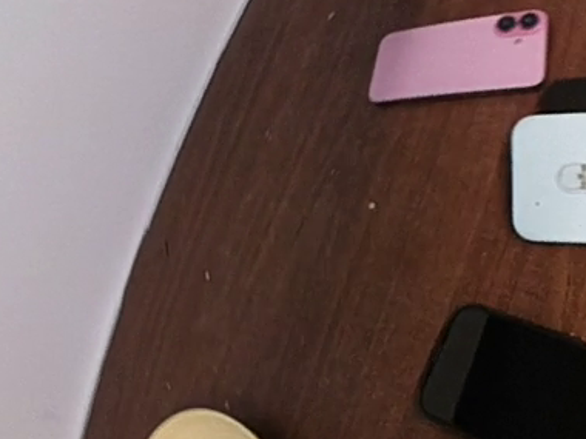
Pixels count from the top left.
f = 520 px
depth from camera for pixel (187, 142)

58.4 cm

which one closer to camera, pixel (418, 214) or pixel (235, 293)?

Pixel (418, 214)

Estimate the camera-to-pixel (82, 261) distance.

55.5 cm

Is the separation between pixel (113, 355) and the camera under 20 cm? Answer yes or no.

No

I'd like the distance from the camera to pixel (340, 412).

33.8 cm

